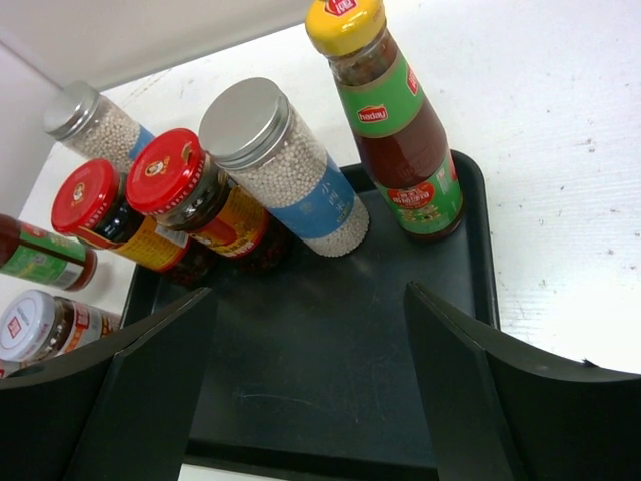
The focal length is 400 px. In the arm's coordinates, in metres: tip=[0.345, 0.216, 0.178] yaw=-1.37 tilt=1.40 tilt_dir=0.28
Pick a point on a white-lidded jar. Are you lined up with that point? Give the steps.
White-lidded jar: pixel (254, 134)
Going straight down, the gripper lands at: (415, 371)
Gap right in the picture ≈ -0.035 m
Gap up in the picture ≈ 0.100 m
Picture right, in the arm's axes = (cos(yaw), sin(yaw)) = (cos(-1.37), sin(-1.37)) = (0.199, -0.980)
Picture up, in the arm's axes = (-sin(yaw), cos(yaw)) = (0.980, 0.199)
Move = gap right · picture right + gap up · picture up = -0.035 · (0.199, -0.980) + 0.100 · (0.980, 0.199) = (0.091, 0.054) m
Goal = tip + move = (0.345, 0.216) + (0.091, 0.054) = (0.436, 0.270) m
Distance to move = √(0.091² + 0.054²) = 0.106 m
Lined up (within 0.02 m)? 0.106 ≥ 0.02, so no
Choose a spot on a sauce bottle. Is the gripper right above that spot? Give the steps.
Sauce bottle: pixel (397, 129)
Going straight down, the gripper lands at: (415, 371)
Gap right in the picture ≈ 0.036 m, ignoring height (the point only appears left of the landing spot because of the viewpoint)
Gap up in the picture ≈ 0.093 m
Picture right, in the arm's axes = (cos(yaw), sin(yaw)) = (cos(-1.37), sin(-1.37)) = (0.199, -0.980)
Picture up, in the arm's axes = (-sin(yaw), cos(yaw)) = (0.980, 0.199)
Move = gap right · picture right + gap up · picture up = 0.036 · (0.199, -0.980) + 0.093 · (0.980, 0.199) = (0.098, -0.017) m
Goal = tip + move = (0.345, 0.216) + (0.098, -0.017) = (0.443, 0.199) m
Distance to move = √(0.098² + (-0.017)²) = 0.099 m
Lined up (within 0.02 m)? 0.099 ≥ 0.02, so no
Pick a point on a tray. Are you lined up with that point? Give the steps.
Tray: pixel (310, 391)
Going straight down, the gripper lands at: (415, 371)
Gap right in the picture ≈ -0.081 m
Gap up in the picture ≈ -0.007 m
Picture right, in the arm's axes = (cos(yaw), sin(yaw)) = (cos(-1.37), sin(-1.37)) = (0.199, -0.980)
Picture up, in the arm's axes = (-sin(yaw), cos(yaw)) = (0.980, 0.199)
Move = gap right · picture right + gap up · picture up = -0.081 · (0.199, -0.980) + (-0.007) · (0.980, 0.199) = (-0.023, 0.078) m
Goal = tip + move = (0.345, 0.216) + (-0.023, 0.078) = (0.322, 0.294) m
Distance to move = √((-0.023)² + 0.078²) = 0.081 m
Lined up (within 0.02 m)? 0.081 ≥ 0.02, so no
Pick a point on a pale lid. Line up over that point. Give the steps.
Pale lid: pixel (27, 320)
Going straight down, the gripper lands at: (415, 371)
Gap right in the picture ≈ -0.300 m
Gap up in the picture ≈ 0.053 m
Picture right, in the arm's axes = (cos(yaw), sin(yaw)) = (cos(-1.37), sin(-1.37)) = (0.199, -0.980)
Picture up, in the arm's axes = (-sin(yaw), cos(yaw)) = (0.980, 0.199)
Move = gap right · picture right + gap up · picture up = -0.300 · (0.199, -0.980) + 0.053 · (0.980, 0.199) = (-0.008, 0.305) m
Goal = tip + move = (0.345, 0.216) + (-0.008, 0.305) = (0.337, 0.521) m
Distance to move = √((-0.008)² + 0.305²) = 0.305 m
Lined up to begin with (within 0.02 m)? 0.305 ≥ 0.02, so no
